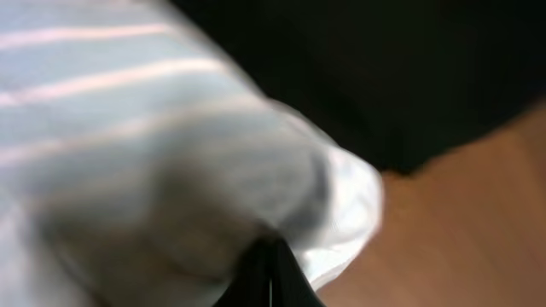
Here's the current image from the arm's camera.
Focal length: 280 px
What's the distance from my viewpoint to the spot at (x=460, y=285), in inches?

9.4 inches

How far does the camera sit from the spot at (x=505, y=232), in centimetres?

26.5 centimetres

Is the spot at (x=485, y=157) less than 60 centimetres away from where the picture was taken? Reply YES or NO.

YES

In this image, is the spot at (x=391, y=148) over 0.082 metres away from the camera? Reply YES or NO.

YES

